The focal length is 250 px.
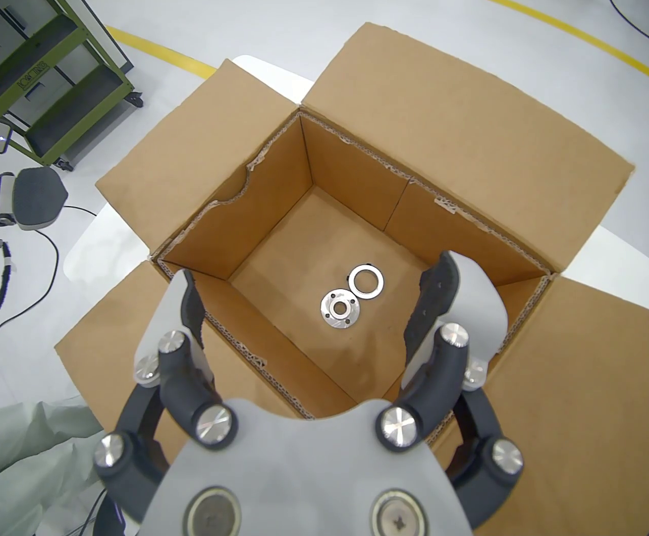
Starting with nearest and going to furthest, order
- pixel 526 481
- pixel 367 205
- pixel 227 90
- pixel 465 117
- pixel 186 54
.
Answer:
pixel 526 481 < pixel 465 117 < pixel 227 90 < pixel 367 205 < pixel 186 54

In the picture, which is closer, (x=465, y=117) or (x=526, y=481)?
(x=526, y=481)

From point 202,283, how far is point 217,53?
180.0 cm

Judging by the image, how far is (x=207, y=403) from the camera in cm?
6.2

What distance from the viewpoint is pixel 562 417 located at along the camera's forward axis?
0.157m

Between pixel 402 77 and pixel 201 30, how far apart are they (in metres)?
2.018

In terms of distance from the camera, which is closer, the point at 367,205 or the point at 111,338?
the point at 111,338

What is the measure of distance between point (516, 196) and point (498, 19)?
209.3 centimetres

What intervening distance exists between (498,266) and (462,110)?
16.1 cm

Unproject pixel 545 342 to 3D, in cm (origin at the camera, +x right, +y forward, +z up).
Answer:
(17.4, 18.7, -5.9)

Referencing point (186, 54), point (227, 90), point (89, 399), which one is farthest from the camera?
point (186, 54)

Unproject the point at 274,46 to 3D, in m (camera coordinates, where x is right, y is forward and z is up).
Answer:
(-0.305, 1.350, 1.342)

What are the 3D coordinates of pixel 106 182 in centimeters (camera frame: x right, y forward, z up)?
(-25.3, 25.6, 9.8)

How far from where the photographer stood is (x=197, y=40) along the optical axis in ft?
4.577

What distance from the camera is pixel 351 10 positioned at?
139.6cm

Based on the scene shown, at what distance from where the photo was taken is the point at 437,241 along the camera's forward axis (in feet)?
0.983

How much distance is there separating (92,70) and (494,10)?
2.455 m

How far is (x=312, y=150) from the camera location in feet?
1.037

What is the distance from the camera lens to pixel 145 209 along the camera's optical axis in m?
0.249

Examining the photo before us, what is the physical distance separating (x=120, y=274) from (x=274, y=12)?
197.8 centimetres

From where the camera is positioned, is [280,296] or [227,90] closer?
[227,90]

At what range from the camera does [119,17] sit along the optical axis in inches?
60.08

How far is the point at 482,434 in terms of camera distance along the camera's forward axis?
7.1 centimetres
